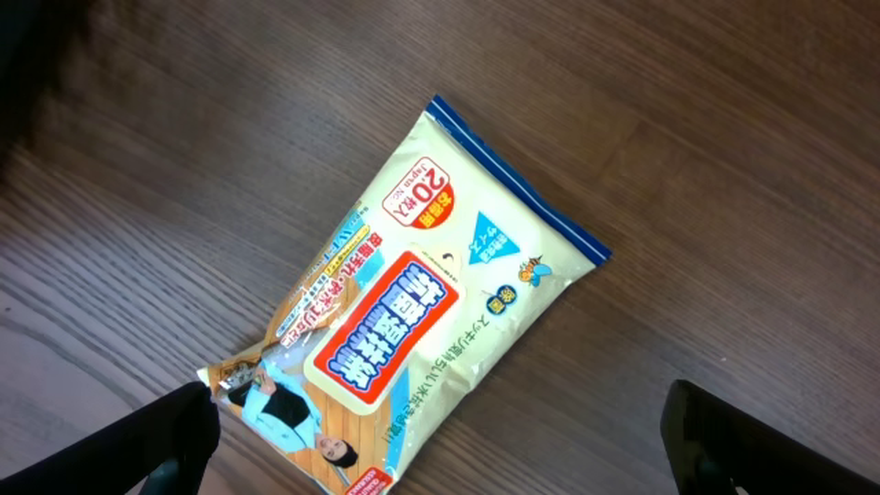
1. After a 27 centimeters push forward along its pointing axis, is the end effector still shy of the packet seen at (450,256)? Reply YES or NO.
NO
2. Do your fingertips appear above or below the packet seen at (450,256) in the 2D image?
below
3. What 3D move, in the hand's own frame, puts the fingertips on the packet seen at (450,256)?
0.6 centimeters right, then 4.4 centimeters down, then 15.6 centimeters forward
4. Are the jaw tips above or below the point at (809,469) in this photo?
above
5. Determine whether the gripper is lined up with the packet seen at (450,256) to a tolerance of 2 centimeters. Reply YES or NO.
NO
